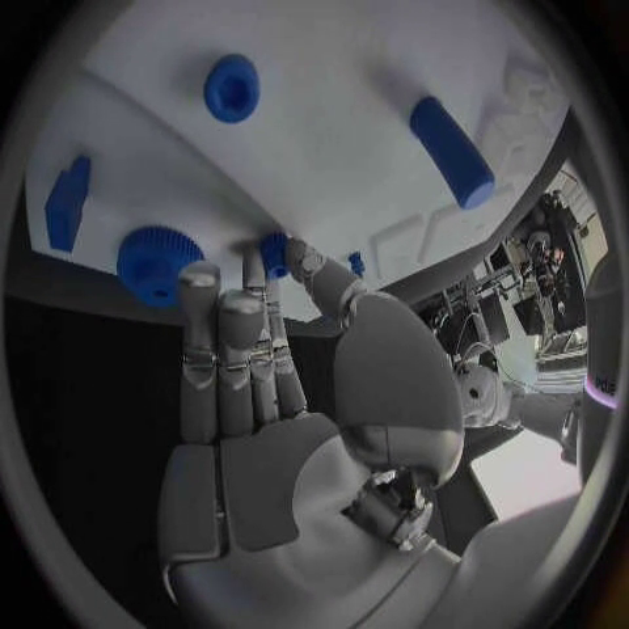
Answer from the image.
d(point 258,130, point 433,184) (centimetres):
11.8
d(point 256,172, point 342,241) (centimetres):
9.5
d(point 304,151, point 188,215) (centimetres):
6.8
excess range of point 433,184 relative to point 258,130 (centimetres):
4.6
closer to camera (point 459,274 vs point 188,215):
point 188,215
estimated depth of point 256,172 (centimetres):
6.4
